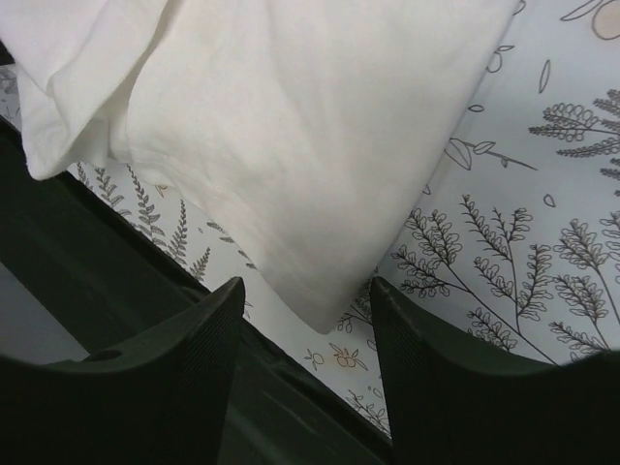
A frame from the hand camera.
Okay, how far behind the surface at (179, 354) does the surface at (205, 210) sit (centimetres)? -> 10.2
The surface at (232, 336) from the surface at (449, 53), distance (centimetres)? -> 11.4
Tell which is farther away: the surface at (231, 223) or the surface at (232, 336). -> surface at (231, 223)
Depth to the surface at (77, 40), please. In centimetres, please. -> 16.5
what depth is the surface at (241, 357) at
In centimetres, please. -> 20.8
